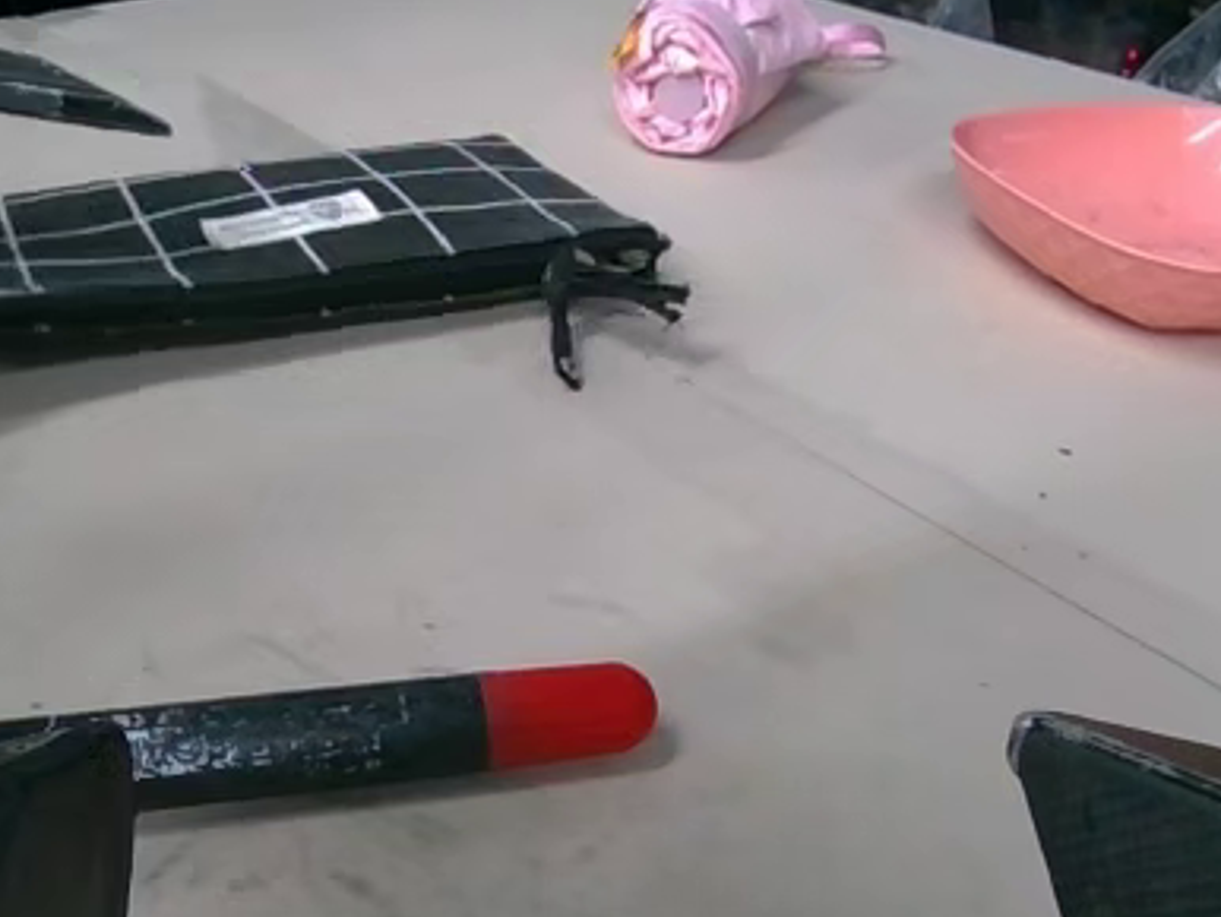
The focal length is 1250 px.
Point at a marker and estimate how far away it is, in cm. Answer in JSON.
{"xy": [517, 719], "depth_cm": 21.7}
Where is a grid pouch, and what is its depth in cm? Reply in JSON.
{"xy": [390, 232], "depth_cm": 37.3}
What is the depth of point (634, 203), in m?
0.45
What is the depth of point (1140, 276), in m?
0.36
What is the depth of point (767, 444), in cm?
31.8
